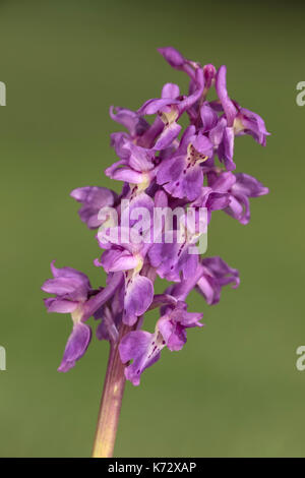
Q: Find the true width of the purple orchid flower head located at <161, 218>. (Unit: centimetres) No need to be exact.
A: I'd say 4 centimetres.
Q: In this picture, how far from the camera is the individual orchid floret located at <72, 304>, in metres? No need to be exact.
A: Estimated at 0.22 metres.
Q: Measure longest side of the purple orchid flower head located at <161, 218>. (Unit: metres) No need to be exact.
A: Approximately 0.07 metres.
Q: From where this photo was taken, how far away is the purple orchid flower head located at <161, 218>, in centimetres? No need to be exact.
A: Around 21 centimetres.
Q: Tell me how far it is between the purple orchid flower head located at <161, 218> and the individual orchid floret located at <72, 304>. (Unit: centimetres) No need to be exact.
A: Approximately 3 centimetres.
